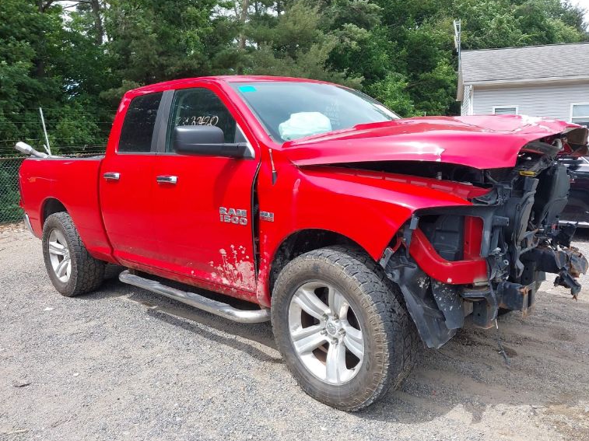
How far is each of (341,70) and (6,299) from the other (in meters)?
25.8

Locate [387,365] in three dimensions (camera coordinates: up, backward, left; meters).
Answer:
(-0.77, -2.63, -0.49)

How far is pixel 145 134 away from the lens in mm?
4204

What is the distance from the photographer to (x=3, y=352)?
13.2ft

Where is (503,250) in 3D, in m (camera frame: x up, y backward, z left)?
(-0.16, -2.68, -1.13)

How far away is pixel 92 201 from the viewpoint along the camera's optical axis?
4659 mm

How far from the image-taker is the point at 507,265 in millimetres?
2714

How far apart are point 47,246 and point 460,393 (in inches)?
175

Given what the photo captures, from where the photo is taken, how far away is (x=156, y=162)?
3.97 metres

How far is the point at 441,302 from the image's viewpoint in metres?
2.67

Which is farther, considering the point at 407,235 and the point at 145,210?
the point at 145,210

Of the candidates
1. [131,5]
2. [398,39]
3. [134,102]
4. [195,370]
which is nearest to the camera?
[195,370]

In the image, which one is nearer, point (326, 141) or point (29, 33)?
point (326, 141)

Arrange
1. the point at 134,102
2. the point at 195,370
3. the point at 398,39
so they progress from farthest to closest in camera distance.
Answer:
the point at 398,39
the point at 134,102
the point at 195,370

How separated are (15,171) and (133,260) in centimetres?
861

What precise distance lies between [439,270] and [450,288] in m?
0.21

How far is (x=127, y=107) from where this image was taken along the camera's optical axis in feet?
14.8

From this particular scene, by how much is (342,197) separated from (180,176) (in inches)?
57.8

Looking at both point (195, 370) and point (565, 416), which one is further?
point (195, 370)

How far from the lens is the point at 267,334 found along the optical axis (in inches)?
161

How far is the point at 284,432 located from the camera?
2.74 meters

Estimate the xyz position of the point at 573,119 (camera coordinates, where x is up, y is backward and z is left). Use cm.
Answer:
(351, -1722, -969)

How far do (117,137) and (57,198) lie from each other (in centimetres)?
123
